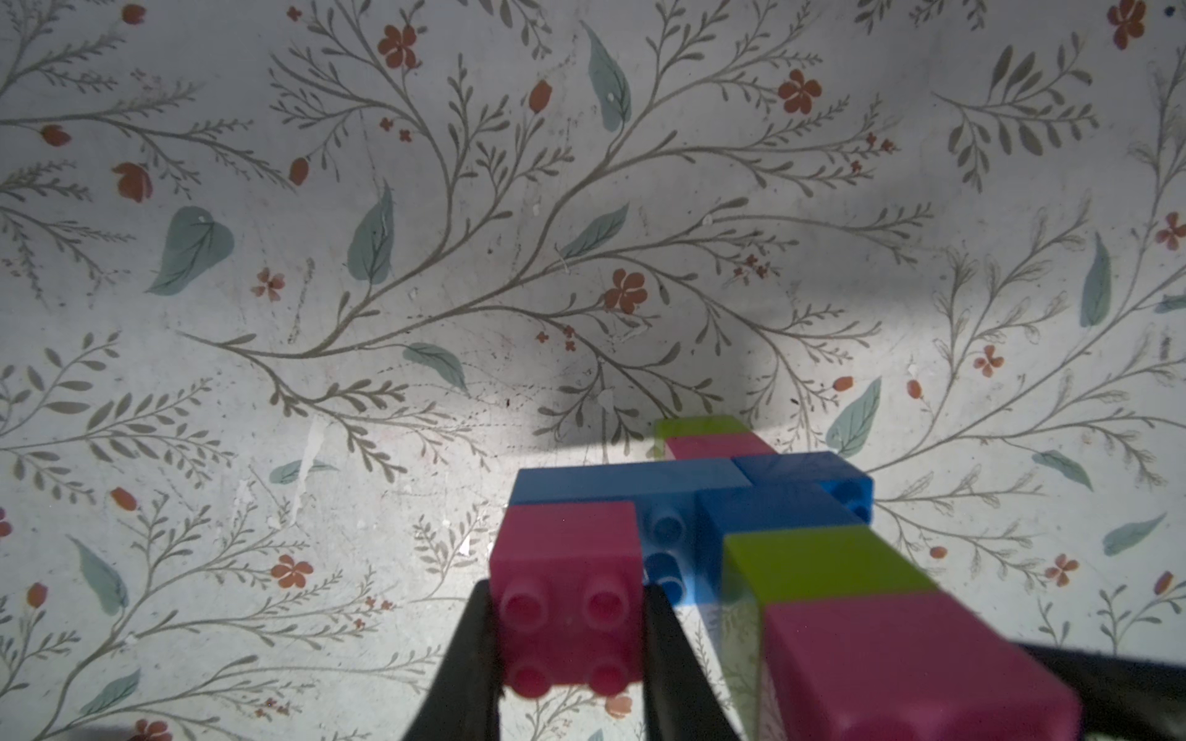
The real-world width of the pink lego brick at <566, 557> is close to 29 millimetres.
